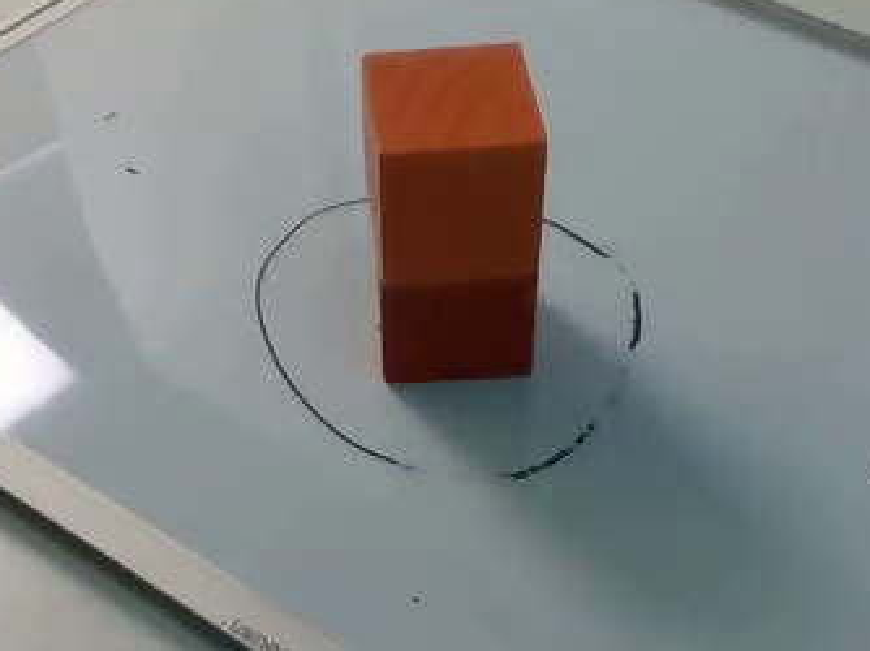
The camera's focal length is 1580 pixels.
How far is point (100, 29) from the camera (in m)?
0.67
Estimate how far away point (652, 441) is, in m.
0.52
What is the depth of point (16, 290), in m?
0.56
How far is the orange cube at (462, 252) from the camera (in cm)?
50.4
